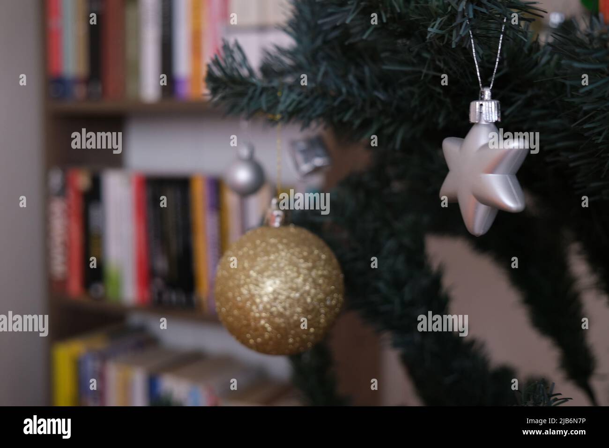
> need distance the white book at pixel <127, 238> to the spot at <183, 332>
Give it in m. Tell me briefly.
Roughly 0.21 m.
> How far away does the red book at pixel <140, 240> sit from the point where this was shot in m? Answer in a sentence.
The camera is 1.30 m from the red book at pixel <140, 240>.
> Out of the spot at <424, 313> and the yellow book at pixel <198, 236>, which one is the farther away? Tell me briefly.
The yellow book at pixel <198, 236>, by depth.
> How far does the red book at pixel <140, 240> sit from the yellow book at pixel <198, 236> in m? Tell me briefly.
Somewhere around 0.10 m.
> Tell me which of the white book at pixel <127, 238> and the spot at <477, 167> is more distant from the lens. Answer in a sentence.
It would be the white book at pixel <127, 238>.
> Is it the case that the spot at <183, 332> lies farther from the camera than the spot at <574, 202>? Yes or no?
Yes.
